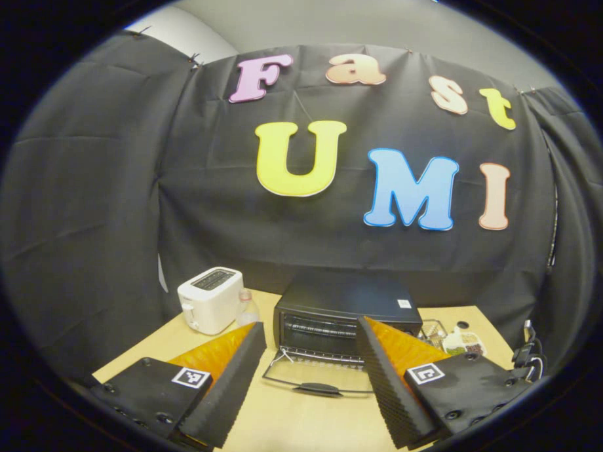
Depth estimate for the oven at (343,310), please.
approximately 43.7 cm
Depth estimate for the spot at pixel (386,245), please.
approximately 73.5 cm
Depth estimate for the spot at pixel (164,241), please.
approximately 89.9 cm
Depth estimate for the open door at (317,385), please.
approximately 35.4 cm
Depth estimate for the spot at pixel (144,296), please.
approximately 74.5 cm
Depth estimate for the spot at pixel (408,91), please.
approximately 59.6 cm
